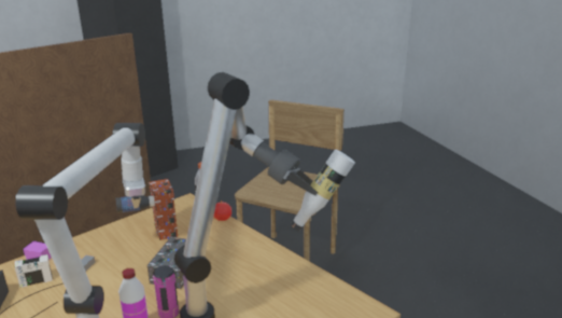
> Need the closer of the can at 166,292 and the spot at pixel 229,275 to the camera. Use a full sentence.
Of the can at 166,292 and the spot at pixel 229,275, the camera is closer to the can at 166,292.
> Could you figure out which of the spot at pixel 177,263 and the spot at pixel 166,250 is farther away? Use a full sentence.
Depth comparison of the spot at pixel 177,263 and the spot at pixel 166,250: the farther is the spot at pixel 166,250.
> The spot at pixel 166,250 is how far from the bottle at 129,205? Use a full sentence.
The bottle at 129,205 and the spot at pixel 166,250 are 17 cm apart.
> How far off is the spot at pixel 246,188 from whoever took this picture? Use a full sentence.
The spot at pixel 246,188 has a depth from the camera of 267 cm.
> Camera distance of the bottle at 129,205? Use a full sentence.
As far as I can tell, the bottle at 129,205 is 146 cm from the camera.
> Is the box at 33,271 nearer to the point the photo was taken from than the spot at pixel 440,313? (Y/N)
Y
